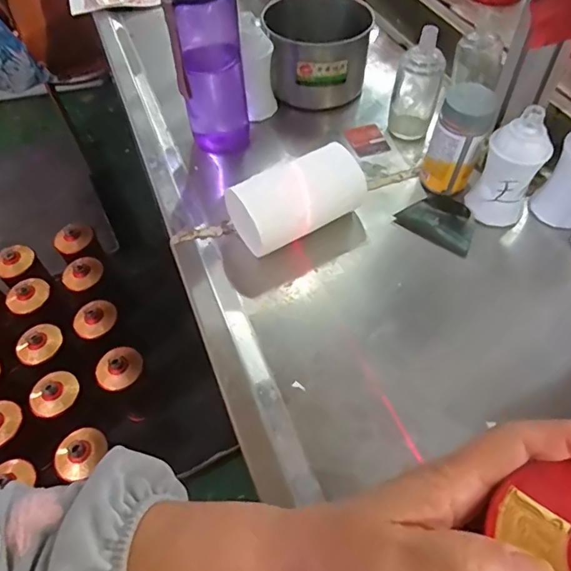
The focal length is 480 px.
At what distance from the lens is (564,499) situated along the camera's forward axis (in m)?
0.20

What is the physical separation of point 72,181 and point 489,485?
1408 mm

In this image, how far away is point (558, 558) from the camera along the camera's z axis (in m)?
0.18

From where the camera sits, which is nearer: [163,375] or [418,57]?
[418,57]

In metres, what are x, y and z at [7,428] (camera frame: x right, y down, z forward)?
(-0.474, 0.245, 0.817)

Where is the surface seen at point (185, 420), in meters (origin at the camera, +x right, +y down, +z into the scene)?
(-0.209, 0.284, 1.005)

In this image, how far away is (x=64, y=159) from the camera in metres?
1.36

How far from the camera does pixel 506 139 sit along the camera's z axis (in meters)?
0.46

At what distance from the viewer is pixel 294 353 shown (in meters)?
0.57

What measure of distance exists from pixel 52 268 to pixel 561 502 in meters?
1.39

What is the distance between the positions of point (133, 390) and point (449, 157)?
30.86 inches

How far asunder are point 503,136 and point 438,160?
69 mm

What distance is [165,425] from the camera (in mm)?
999

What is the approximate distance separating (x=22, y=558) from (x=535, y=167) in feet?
1.63

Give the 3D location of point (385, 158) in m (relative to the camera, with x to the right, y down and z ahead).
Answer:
(0.121, -0.154, 0.581)

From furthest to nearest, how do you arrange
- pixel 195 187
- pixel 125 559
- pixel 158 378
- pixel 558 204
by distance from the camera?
pixel 158 378, pixel 195 187, pixel 558 204, pixel 125 559

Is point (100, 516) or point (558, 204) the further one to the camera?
point (558, 204)

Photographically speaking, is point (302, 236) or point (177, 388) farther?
point (177, 388)

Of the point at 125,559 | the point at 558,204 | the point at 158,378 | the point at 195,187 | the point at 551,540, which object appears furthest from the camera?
the point at 158,378

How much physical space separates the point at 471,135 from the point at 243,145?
26.7cm

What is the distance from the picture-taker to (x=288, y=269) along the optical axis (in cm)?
49.6

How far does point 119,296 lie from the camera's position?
1149 millimetres

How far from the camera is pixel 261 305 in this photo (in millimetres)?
547
